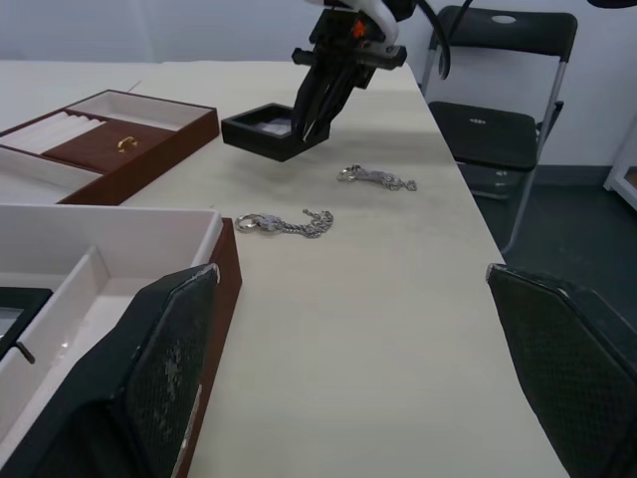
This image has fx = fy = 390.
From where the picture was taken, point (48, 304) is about 19.5 cm away.
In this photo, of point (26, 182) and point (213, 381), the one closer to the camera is point (213, 381).
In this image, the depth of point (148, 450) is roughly 6.1 cm.
